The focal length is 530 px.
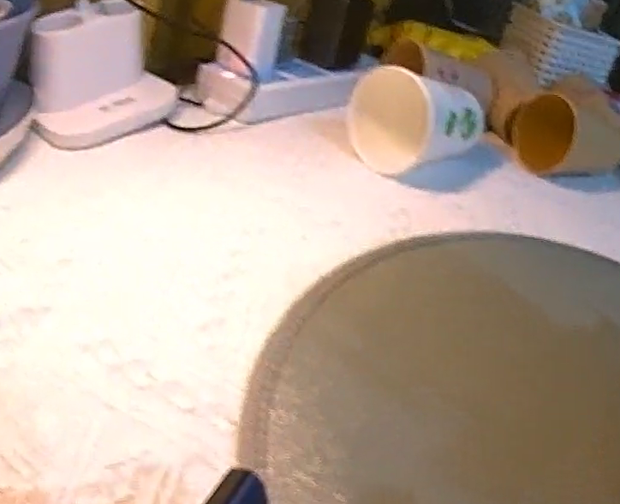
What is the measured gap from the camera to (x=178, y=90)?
0.40 m

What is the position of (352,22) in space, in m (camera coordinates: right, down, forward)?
(0.025, -0.195, 0.416)

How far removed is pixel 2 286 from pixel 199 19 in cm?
27.6

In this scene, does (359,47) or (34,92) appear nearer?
(34,92)

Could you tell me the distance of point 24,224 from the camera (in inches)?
9.71

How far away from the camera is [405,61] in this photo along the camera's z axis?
1.375ft

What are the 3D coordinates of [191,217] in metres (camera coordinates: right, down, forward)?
(-0.063, -0.019, 0.271)

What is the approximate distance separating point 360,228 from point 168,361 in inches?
5.35

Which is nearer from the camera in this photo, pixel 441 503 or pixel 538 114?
pixel 441 503

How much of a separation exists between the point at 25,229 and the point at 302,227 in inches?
5.87

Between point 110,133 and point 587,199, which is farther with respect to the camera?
point 587,199

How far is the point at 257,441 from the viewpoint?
0.17 m

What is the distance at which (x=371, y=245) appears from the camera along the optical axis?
275mm

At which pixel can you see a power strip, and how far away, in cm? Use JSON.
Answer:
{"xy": [283, 84], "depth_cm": 38.7}

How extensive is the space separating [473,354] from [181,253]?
0.466ft

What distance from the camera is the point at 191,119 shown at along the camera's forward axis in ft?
1.22

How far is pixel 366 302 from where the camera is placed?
233 mm

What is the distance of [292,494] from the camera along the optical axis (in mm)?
152
